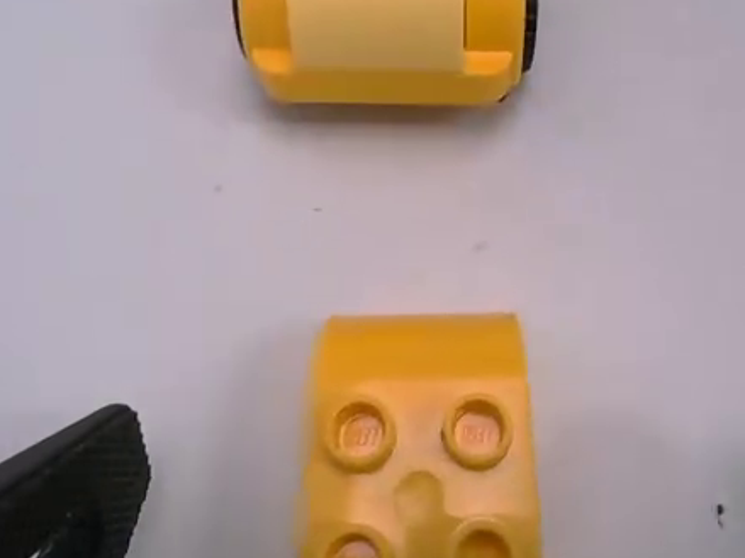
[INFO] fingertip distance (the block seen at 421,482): 10 millimeters
